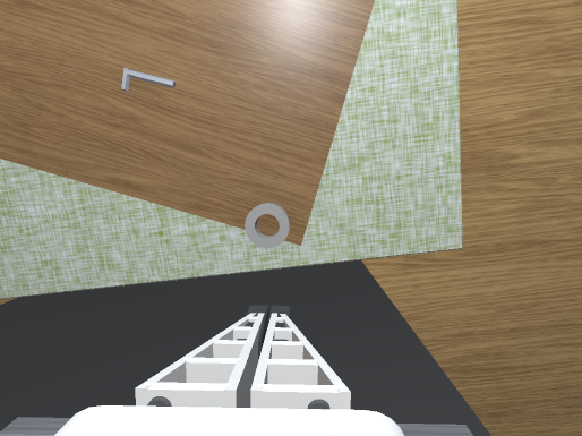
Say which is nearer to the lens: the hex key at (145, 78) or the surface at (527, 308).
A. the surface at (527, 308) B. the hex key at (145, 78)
B
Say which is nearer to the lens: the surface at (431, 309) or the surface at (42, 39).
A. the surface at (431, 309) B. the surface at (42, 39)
B
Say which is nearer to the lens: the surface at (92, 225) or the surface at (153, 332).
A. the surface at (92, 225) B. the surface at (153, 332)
A
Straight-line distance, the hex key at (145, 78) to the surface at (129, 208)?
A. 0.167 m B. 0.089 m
A
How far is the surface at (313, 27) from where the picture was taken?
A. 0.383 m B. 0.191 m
A
